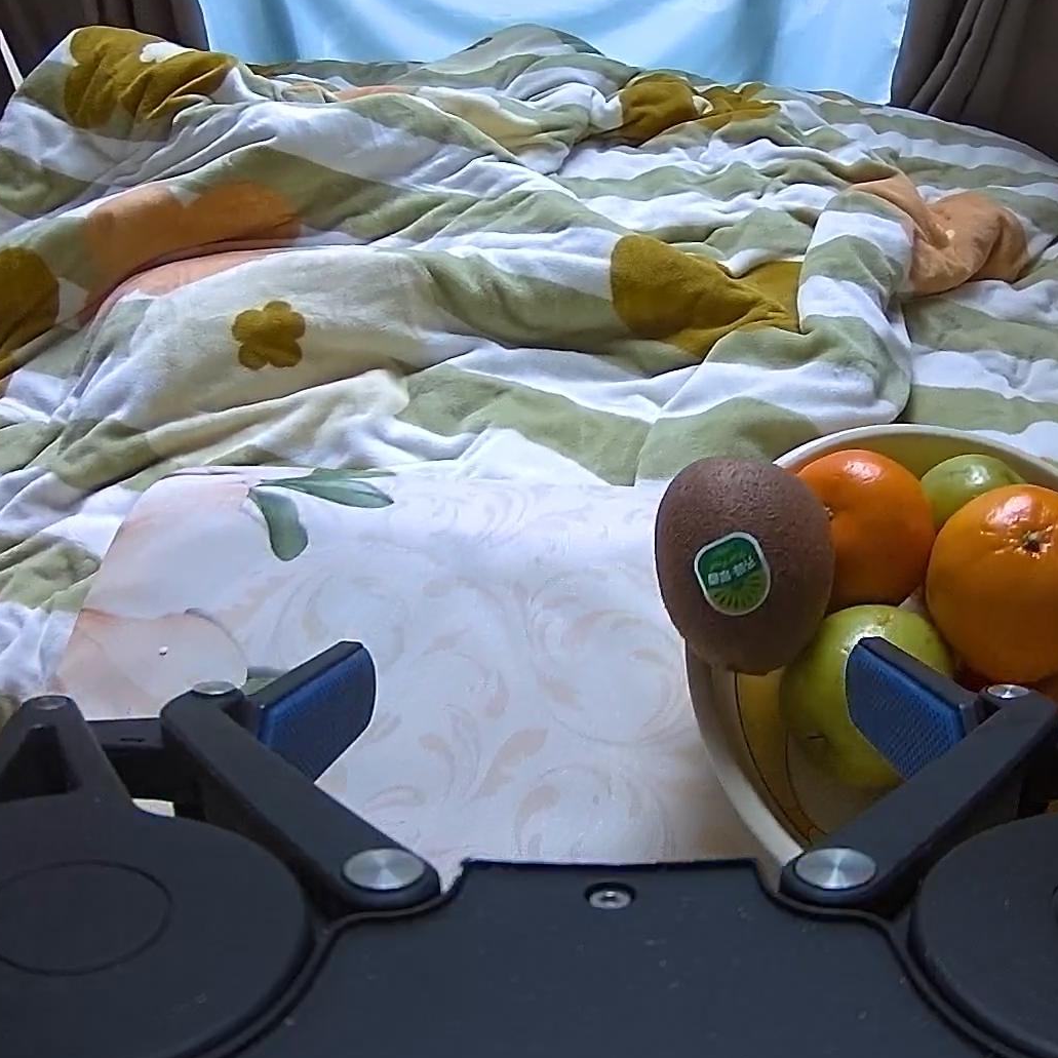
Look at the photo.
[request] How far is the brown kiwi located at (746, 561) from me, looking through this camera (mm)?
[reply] 191 mm or so.
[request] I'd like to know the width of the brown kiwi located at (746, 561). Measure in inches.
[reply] About 1.9 in.
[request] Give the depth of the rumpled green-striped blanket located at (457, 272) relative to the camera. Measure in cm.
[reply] Somewhere near 62.8 cm.
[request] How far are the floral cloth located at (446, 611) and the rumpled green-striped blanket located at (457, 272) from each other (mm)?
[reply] Close to 436 mm.
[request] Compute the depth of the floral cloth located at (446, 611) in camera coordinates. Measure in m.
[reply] About 0.259 m from the camera.
